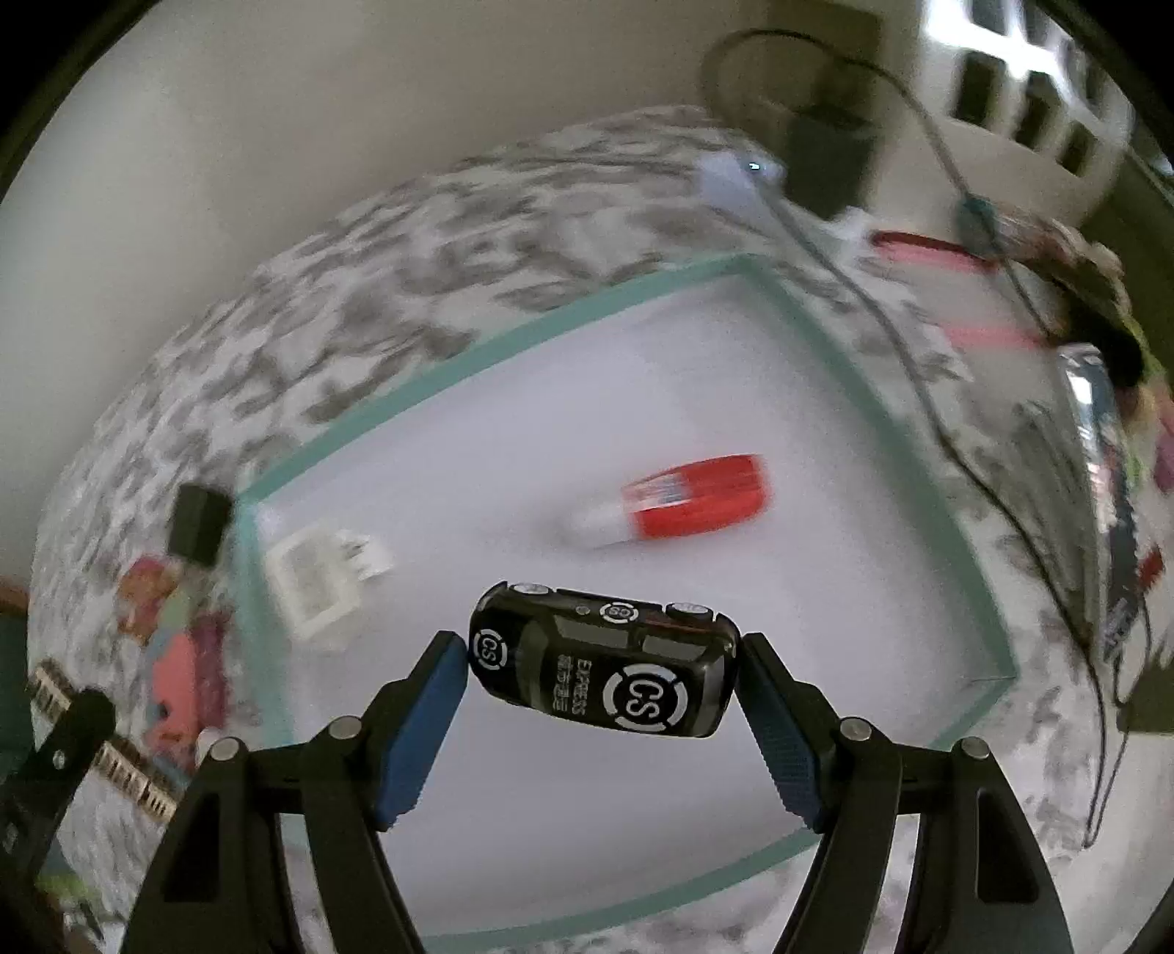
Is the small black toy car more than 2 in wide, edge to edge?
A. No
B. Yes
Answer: A
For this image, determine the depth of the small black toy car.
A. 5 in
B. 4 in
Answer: B
